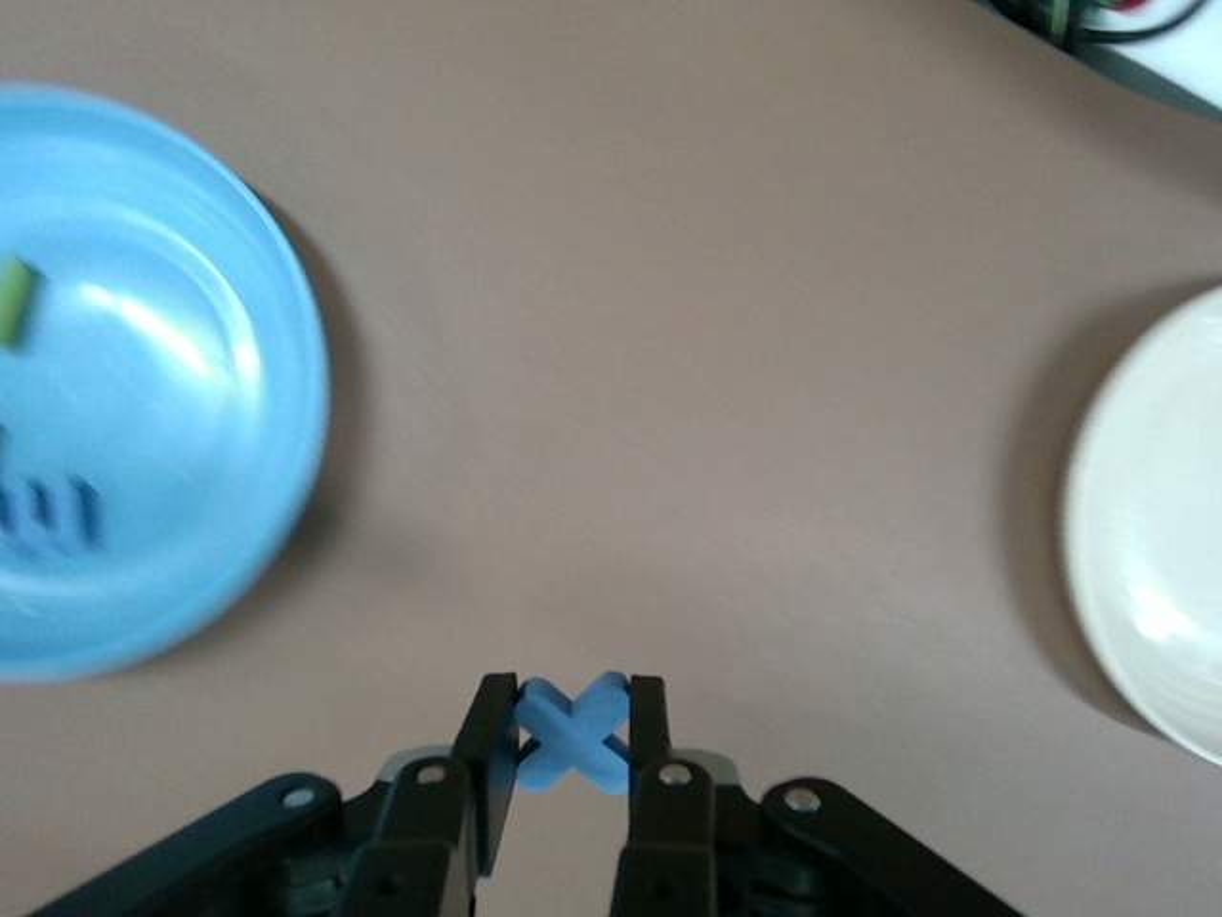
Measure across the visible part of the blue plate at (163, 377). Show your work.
Actual size: about 18.0 cm
Edge pixels: (164, 125), (164, 648)
Size in pixels = 648 - 125 = 523 px
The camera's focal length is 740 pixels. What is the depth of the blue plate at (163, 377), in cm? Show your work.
Distance from the camera = focal length * actual size / size in pixels = 740 * 18.0 / 523 = 25.5 cm
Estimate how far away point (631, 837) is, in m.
0.099
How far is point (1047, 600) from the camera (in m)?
0.306
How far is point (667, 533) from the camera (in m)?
0.293
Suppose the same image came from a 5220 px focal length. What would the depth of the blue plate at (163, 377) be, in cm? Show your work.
Distance from the camera = focal length * actual size / size in pixels = 5220 * 18.0 / 523 = 179.7 cm
